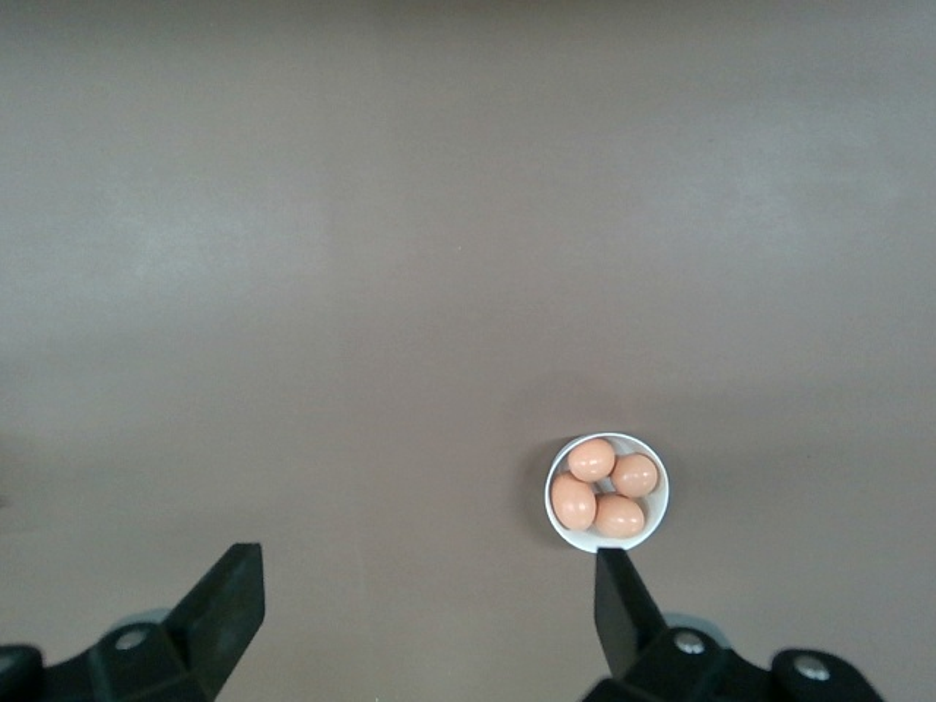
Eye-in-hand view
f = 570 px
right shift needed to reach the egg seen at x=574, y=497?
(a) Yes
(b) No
a
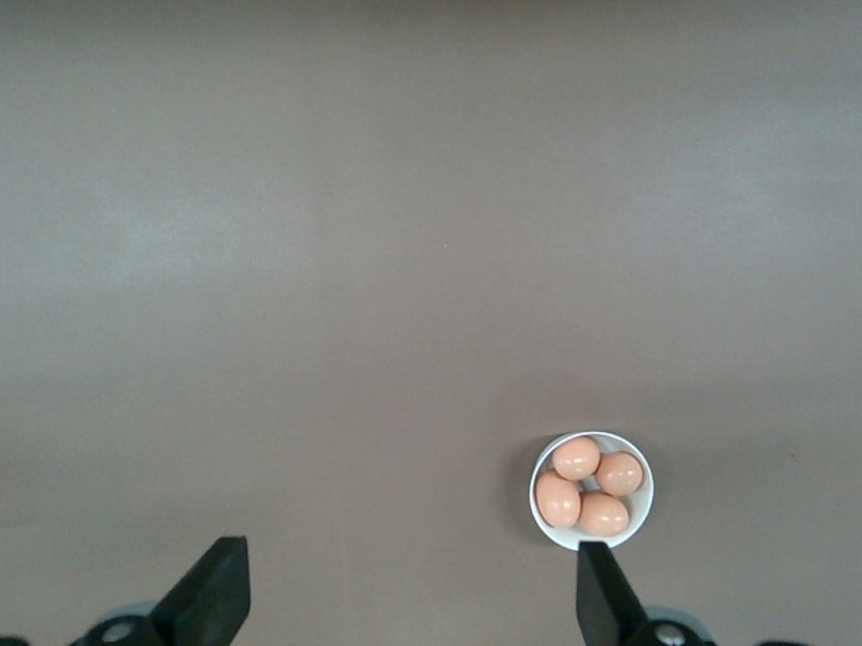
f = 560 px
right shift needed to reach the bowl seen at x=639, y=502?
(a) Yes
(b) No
a
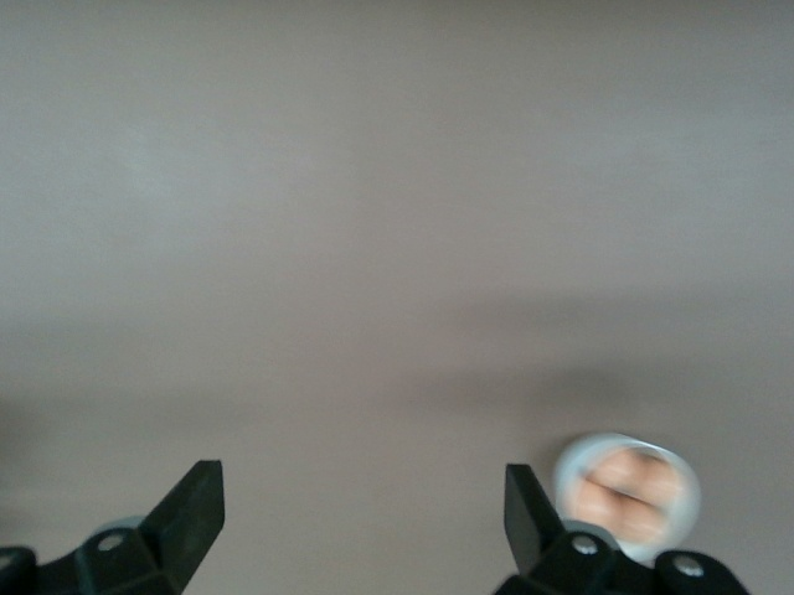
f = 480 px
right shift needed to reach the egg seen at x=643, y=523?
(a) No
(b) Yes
b
